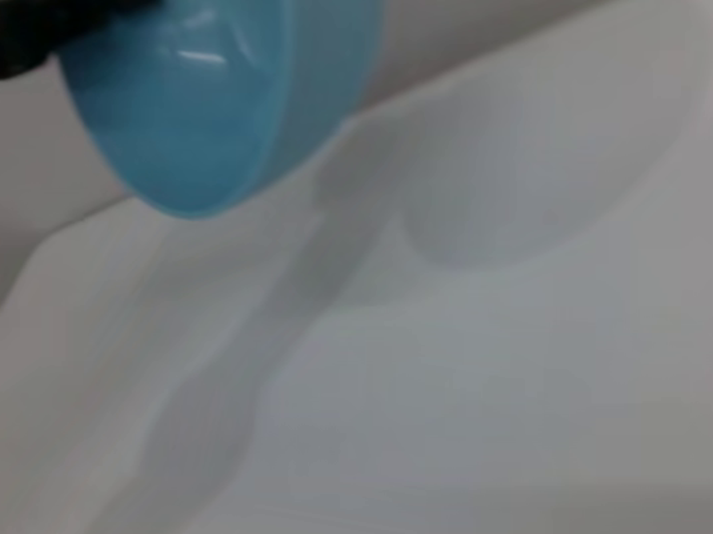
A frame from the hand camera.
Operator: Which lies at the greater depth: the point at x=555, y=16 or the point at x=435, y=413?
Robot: point at x=555, y=16
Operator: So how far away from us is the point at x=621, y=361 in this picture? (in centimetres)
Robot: 26.9
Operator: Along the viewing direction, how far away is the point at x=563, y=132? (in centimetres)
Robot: 35.9
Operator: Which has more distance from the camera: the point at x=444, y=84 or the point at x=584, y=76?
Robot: point at x=444, y=84
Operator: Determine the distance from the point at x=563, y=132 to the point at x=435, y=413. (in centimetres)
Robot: 13.9
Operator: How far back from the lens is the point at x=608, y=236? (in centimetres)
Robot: 30.5
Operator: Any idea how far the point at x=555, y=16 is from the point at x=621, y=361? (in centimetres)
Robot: 23.4
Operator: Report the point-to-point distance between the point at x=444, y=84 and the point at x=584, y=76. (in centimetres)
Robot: 10.2
